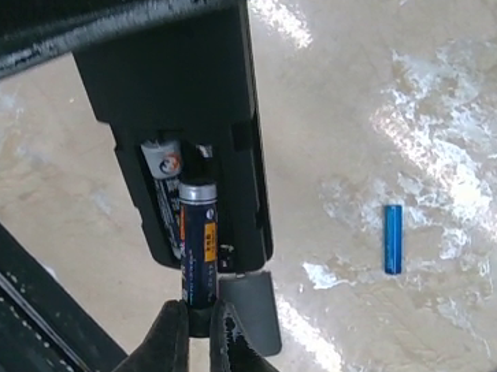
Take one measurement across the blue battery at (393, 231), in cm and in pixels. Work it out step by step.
Physical size: about 4.2 cm
Edge pixels: (393, 205), (393, 274)
Size in pixels = 274 - 205 = 69 px
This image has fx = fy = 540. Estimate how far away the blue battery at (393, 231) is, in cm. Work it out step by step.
Depth = focal length * physical size / size in pixels = 540 * 4.2 / 69 = 32.9 cm
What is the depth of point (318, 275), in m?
0.351
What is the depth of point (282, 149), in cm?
34.5
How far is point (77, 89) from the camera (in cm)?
37.2
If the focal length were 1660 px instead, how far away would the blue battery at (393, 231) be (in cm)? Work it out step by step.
Depth = focal length * physical size / size in pixels = 1660 * 4.2 / 69 = 101.0 cm
